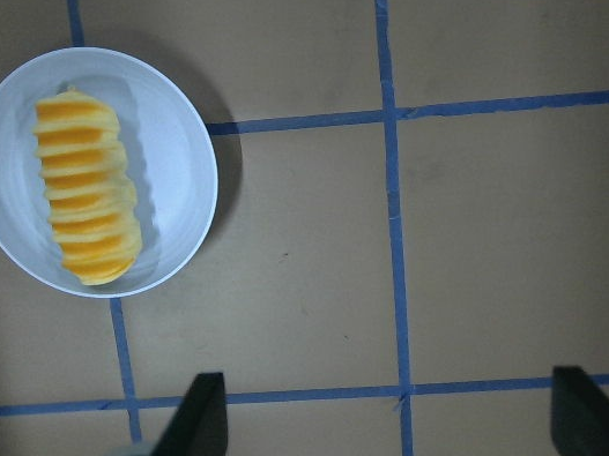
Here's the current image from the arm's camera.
Operator: What's the biggest dimension of the bread, in cm?
Robot: around 15.4 centimeters
